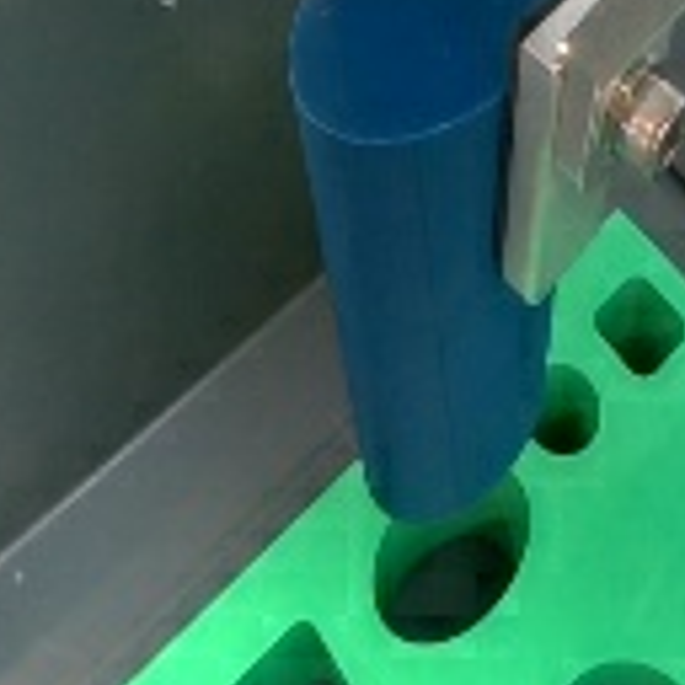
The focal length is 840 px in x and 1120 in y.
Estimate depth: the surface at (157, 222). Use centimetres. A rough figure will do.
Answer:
32cm.
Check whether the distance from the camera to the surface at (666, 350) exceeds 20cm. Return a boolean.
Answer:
True
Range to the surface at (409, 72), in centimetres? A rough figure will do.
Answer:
12cm.
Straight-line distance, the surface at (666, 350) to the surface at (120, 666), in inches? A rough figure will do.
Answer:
9in.
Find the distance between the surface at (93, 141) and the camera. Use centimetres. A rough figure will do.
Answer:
29cm.
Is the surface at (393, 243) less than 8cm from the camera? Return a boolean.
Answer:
False
